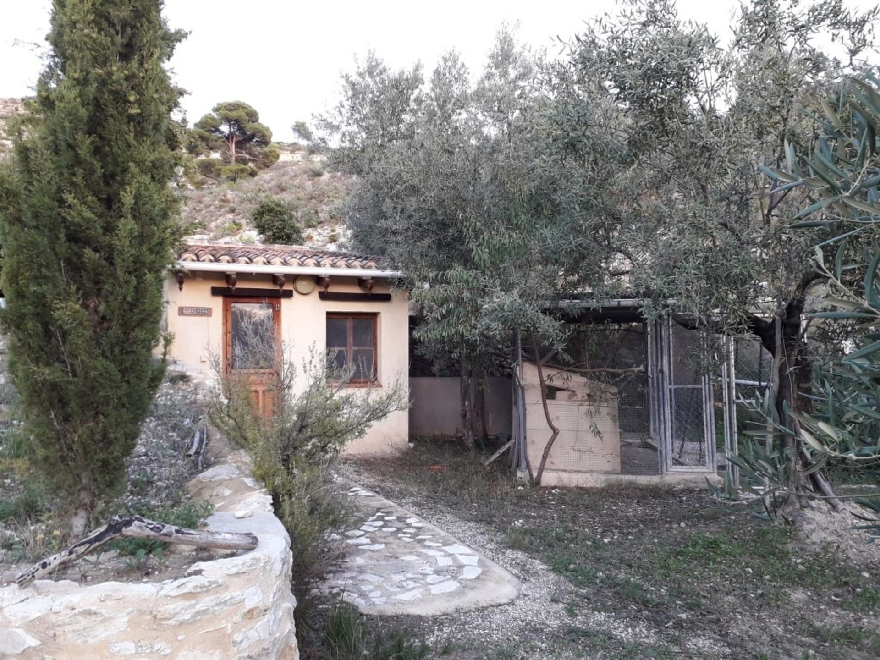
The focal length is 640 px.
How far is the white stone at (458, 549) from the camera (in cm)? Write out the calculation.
Edges: (443, 548), (471, 549)
Actual size: about 24.8 cm
Apparent size = sqrt((471 - 443)^2 + (549 - 548)^2) = 28 px
Distance from the camera = focal length * actual size / apparent size = 640 * 24.8 / 28 = 566.9 cm
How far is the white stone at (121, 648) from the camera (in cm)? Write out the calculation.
Edges: (109, 650), (136, 648)
Actual size: about 9.6 cm
Apparent size = sqrt((136 - 109)^2 + (650 - 648)^2) = 27 px
Distance from the camera = focal length * actual size / apparent size = 640 * 9.6 / 27 = 227.6 cm
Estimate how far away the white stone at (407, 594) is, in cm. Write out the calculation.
Edges: (393, 598), (421, 589)
Actual size: about 21.5 cm
Apparent size = sqrt((421 - 393)^2 + (598 - 589)^2) = 29 px
Distance from the camera = focal length * actual size / apparent size = 640 * 21.5 / 29 = 474.5 cm
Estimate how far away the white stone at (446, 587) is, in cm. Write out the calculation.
Edges: (430, 591), (460, 583)
Actual size: about 23.0 cm
Apparent size = sqrt((460 - 430)^2 + (591 - 583)^2) = 31 px
Distance from the camera = focal length * actual size / apparent size = 640 * 23.0 / 31 = 474.8 cm
